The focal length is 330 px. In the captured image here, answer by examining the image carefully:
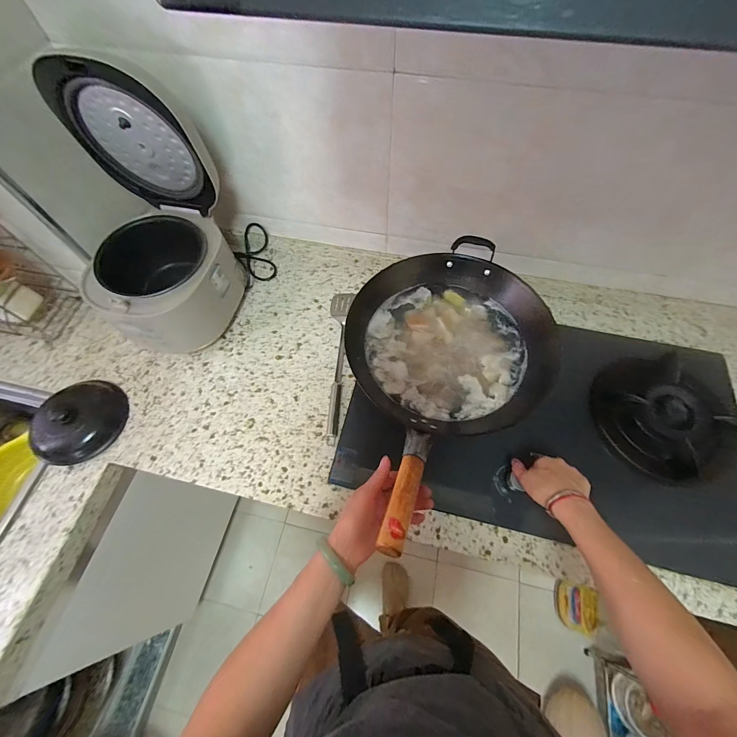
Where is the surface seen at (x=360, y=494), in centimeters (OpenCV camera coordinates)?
(-1.0, 16.5, 43.4)

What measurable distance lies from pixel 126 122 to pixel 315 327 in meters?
0.470

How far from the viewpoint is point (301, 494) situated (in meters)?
0.596

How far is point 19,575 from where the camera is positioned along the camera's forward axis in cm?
54.7

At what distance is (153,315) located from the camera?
59.1 cm

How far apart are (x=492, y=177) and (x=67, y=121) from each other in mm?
730

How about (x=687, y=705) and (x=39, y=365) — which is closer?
(x=687, y=705)

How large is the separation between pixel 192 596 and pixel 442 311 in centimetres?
114.6

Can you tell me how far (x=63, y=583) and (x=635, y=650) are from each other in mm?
840

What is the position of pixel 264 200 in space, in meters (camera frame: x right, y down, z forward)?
(-0.236, -0.379, 0.746)

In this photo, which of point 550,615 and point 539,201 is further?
point 550,615

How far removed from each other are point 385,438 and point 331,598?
293 millimetres

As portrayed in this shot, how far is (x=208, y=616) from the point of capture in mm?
1131

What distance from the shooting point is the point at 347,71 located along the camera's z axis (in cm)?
50.2

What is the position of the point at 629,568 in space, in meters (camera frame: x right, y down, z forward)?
(0.279, 0.213, 0.351)

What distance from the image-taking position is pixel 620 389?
0.637 meters

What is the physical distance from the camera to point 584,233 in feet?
2.185

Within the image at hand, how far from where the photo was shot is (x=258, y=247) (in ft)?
2.806

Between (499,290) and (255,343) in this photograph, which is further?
(255,343)

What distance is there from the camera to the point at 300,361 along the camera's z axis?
0.720 meters

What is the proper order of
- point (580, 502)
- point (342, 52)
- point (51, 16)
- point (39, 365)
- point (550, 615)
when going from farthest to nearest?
point (550, 615)
point (39, 365)
point (51, 16)
point (342, 52)
point (580, 502)

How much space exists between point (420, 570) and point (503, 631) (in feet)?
1.077

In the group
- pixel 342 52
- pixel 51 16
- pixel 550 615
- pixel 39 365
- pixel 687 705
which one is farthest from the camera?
pixel 550 615
